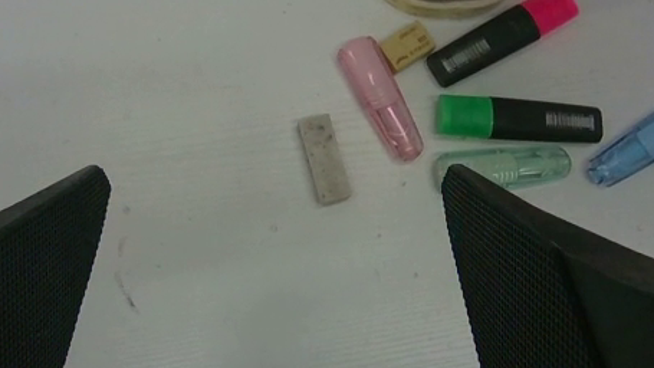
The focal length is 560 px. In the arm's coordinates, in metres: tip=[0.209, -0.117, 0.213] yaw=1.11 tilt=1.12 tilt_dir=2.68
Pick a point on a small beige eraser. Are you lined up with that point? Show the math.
Small beige eraser: at (408, 45)
Where the gripper would land if lowered vertically: (284, 245)
Error right in the image ≈ 0.081 m
Error up in the image ≈ 0.125 m
Image right, in the arm's axes = (cos(yaw), sin(yaw)) = (cos(1.11), sin(1.11)) = (0.445, 0.896)
Image up, in the arm's axes = (-sin(yaw), cos(yaw)) = (-0.896, 0.445)
Move = error right × image right + error up × image up = 0.081 × (0.445, 0.896) + 0.125 × (-0.896, 0.445) = (-0.076, 0.128) m
Target = tip + move = (0.209, -0.117) + (-0.076, 0.128) = (0.133, 0.011) m
Distance to move = √((-0.076)² + 0.128²) = 0.149 m
Lined up (within 0.02 m)? 0.149 ≥ 0.02, so no
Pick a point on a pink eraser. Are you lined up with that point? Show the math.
Pink eraser: at (381, 97)
Where the gripper would land if lowered vertically: (284, 245)
Error right in the image ≈ 0.062 m
Error up in the image ≈ 0.091 m
Image right, in the arm's axes = (cos(yaw), sin(yaw)) = (cos(1.11), sin(1.11)) = (0.445, 0.896)
Image up, in the arm's axes = (-sin(yaw), cos(yaw)) = (-0.896, 0.445)
Move = error right × image right + error up × image up = 0.062 × (0.445, 0.896) + 0.091 × (-0.896, 0.445) = (-0.054, 0.096) m
Target = tip + move = (0.209, -0.117) + (-0.054, 0.096) = (0.155, -0.021) m
Distance to move = √((-0.054)² + 0.096²) = 0.110 m
Lined up (within 0.02 m)? 0.110 ≥ 0.02, so no
